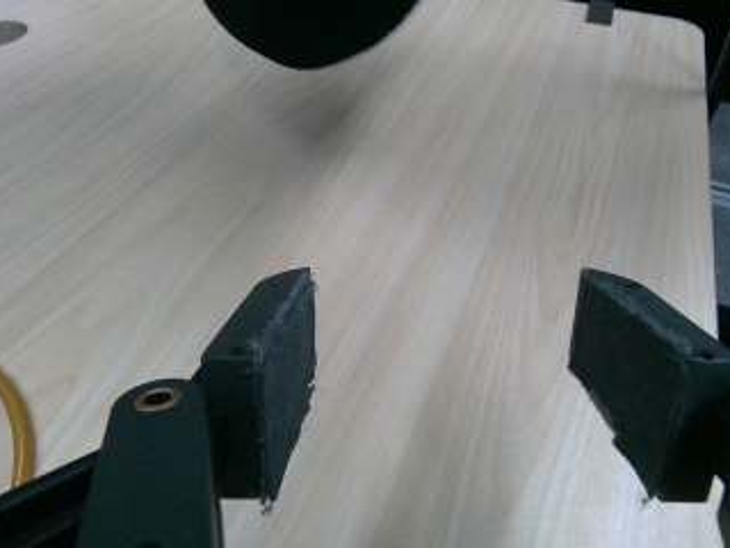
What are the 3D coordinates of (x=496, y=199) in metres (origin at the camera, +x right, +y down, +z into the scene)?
(0.070, -0.040, 0.261)

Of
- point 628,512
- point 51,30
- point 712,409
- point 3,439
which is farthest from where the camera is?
point 51,30

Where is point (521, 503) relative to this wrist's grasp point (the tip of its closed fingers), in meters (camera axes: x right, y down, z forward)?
(0.034, 0.070, 0.050)

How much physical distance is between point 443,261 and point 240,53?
0.244 metres

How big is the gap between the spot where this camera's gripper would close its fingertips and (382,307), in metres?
0.106

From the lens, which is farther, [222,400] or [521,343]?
[521,343]

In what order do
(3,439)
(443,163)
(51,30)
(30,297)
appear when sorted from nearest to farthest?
(3,439) < (30,297) < (443,163) < (51,30)

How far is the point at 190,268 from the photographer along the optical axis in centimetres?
23.5

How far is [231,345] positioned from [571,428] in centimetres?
14.9

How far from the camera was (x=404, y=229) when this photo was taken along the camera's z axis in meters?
0.248

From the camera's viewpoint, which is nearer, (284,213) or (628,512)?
(628,512)

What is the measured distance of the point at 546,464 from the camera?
17.0cm

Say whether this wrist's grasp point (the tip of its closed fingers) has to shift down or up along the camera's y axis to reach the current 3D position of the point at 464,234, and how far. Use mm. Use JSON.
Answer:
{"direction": "up", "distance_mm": 28}

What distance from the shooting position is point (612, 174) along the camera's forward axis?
0.895ft

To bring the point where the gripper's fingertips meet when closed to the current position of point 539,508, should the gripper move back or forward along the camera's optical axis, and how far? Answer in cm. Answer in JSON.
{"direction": "forward", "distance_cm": 4.9}

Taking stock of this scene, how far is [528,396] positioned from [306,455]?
3.38 inches

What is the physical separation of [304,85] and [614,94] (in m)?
0.214

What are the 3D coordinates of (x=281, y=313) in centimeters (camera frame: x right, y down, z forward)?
(-1.4, 0.7, 8.5)

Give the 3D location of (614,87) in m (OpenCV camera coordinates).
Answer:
(0.175, -0.131, 0.334)

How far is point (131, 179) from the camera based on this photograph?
279mm

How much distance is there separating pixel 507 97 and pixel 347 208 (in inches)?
6.00

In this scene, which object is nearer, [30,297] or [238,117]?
[30,297]

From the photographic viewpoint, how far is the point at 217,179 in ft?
0.907

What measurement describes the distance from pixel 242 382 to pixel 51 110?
0.333m

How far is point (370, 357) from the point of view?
201 millimetres

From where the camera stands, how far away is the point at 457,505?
16.3cm

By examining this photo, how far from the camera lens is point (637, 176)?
0.272 meters
